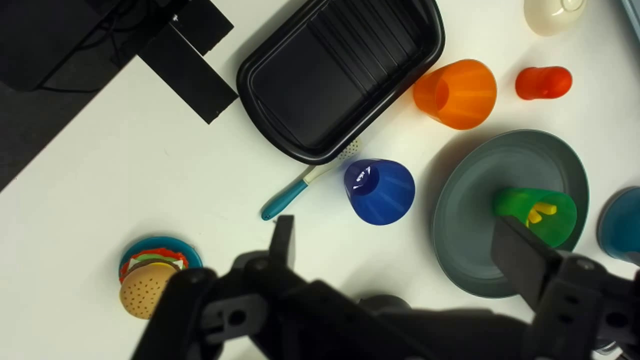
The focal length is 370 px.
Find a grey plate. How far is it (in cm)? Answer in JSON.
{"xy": [525, 159], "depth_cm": 54.5}
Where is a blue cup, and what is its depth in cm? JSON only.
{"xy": [378, 180], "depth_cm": 50.2}
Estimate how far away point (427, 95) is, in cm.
44.8
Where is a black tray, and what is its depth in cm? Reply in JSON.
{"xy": [350, 51], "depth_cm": 45.9}
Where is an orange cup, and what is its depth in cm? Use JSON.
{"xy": [456, 90], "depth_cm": 48.9}
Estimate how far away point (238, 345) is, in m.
0.526
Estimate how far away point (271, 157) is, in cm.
47.1
